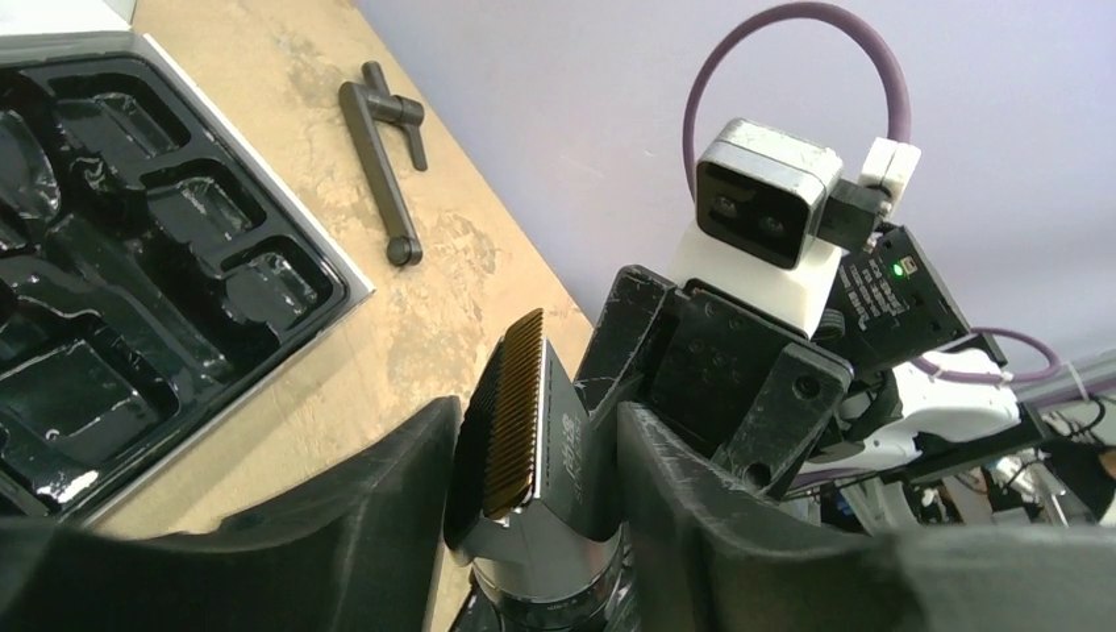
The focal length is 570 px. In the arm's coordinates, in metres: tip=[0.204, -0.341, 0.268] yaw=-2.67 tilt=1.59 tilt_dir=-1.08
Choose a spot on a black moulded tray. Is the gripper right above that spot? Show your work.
Black moulded tray: at (173, 286)
Spot straight below the gripper: (169, 616)
Gap right in the picture ≈ -0.079 m
Gap up in the picture ≈ 0.139 m
Picture right, in the arm's axes = (cos(yaw), sin(yaw)) = (cos(-2.67), sin(-2.67)) = (-0.891, -0.454)
Picture up, in the arm's axes = (-sin(yaw), cos(yaw)) = (0.454, -0.891)
Move = gap right × picture right + gap up × picture up = -0.079 × (-0.891, -0.454) + 0.139 × (0.454, -0.891) = (0.133, -0.088) m
Goal = tip + move = (0.204, -0.341) + (0.133, -0.088) = (0.337, -0.429) m
Length of the move = √(0.133² + (-0.088)²) = 0.159 m
Lined up (within 0.02 m)? 0.159 ≥ 0.02, so no
